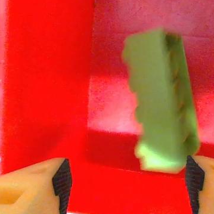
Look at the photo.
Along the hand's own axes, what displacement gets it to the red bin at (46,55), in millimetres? Left 35 mm, up 38 mm, forward 27 mm.
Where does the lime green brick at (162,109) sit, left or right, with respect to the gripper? Right.
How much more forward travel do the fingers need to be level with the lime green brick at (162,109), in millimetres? 24 mm.
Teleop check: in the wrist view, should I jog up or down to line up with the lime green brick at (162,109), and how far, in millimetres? Up 13 mm.
